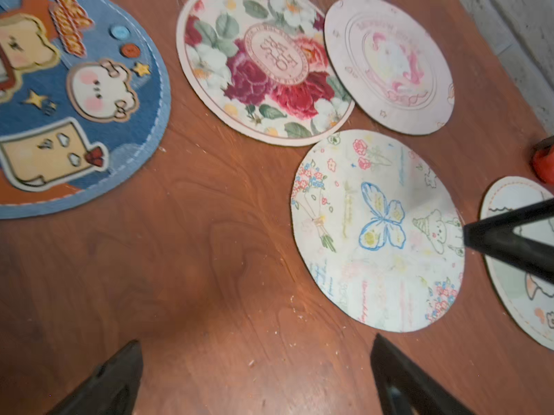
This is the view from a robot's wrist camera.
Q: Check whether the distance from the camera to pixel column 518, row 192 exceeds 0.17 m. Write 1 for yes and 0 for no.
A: 1
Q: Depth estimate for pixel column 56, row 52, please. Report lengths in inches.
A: ~6 in
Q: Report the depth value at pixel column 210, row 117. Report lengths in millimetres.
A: ~191 mm
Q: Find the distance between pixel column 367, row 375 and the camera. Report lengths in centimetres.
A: ~18 cm
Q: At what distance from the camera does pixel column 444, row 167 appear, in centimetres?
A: ~26 cm
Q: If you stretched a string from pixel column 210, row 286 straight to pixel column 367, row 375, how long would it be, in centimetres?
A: ~13 cm
